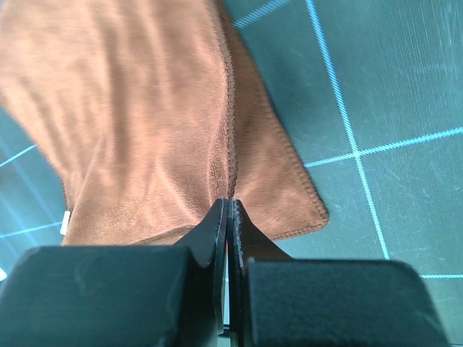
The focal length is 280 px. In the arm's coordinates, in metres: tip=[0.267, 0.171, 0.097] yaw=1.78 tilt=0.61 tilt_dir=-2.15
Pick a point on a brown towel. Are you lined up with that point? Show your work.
Brown towel: at (139, 95)
Going straight down, the gripper lands at: (275, 155)
Gap right in the image ≈ -0.117 m
Gap up in the image ≈ 0.035 m
Image right, in the arm's axes = (cos(yaw), sin(yaw)) = (cos(1.78), sin(1.78)) = (-0.208, 0.978)
Image up, in the arm's axes = (-sin(yaw), cos(yaw)) = (-0.978, -0.208)
Move = gap right · image right + gap up · image up = -0.117 · (-0.208, 0.978) + 0.035 · (-0.978, -0.208) = (-0.010, -0.122) m
Goal = tip + move = (0.267, 0.171) + (-0.010, -0.122) = (0.257, 0.049) m
Length of the move = √((-0.010)² + (-0.122)²) = 0.122 m
Lined up (within 0.02 m)? 0.122 ≥ 0.02, so no
